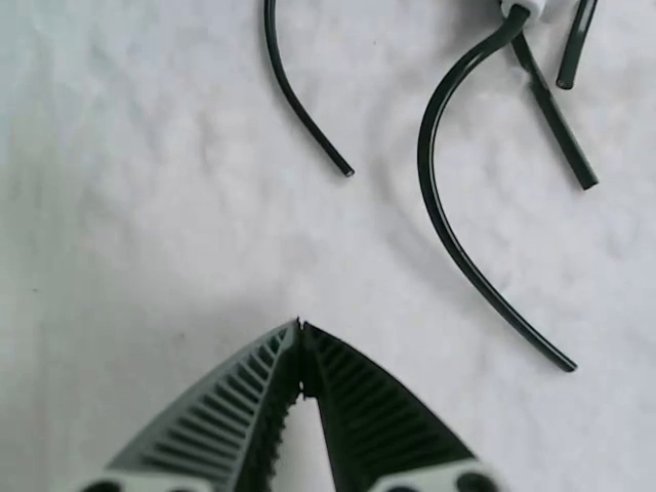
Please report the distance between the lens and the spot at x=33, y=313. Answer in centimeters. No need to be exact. 15
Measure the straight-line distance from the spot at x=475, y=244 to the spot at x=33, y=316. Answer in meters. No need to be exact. 0.14
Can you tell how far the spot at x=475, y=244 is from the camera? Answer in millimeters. 142
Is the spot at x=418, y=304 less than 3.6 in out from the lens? no
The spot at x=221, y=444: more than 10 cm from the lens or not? no
